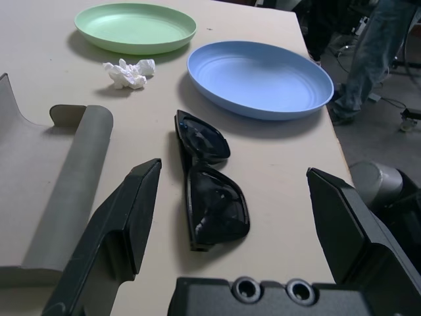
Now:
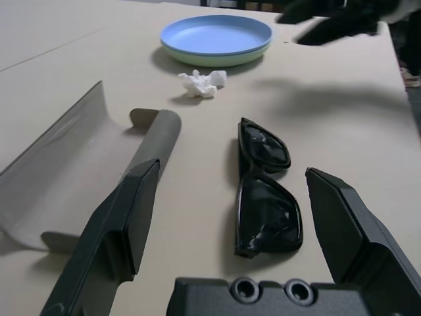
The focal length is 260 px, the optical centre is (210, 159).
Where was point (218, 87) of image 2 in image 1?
[147, 77]
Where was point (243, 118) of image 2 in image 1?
[178, 111]
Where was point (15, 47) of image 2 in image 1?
out of view
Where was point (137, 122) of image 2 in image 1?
[60, 120]
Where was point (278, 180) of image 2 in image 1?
[221, 171]
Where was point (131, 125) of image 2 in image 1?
[51, 124]
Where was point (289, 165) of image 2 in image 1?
[228, 155]
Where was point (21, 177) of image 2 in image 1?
out of view
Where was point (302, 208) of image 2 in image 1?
[246, 196]
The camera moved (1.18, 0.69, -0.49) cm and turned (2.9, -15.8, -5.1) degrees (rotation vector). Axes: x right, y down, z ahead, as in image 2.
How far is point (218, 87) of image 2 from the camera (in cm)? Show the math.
Same point in image 1: (147, 77)
Lens distortion: small
Corrected for the turn = (147, 77) rotated by (-2.9, 15.8, 5.1) degrees = (227, 91)
Parallax in x = 227 - 218 = 9 px, too small to triangulate
Depth ≈ 36.5 cm
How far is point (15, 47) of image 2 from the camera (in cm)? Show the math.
Same point in image 1: out of view, so can't triangulate
Depth ≈ 47.5 cm
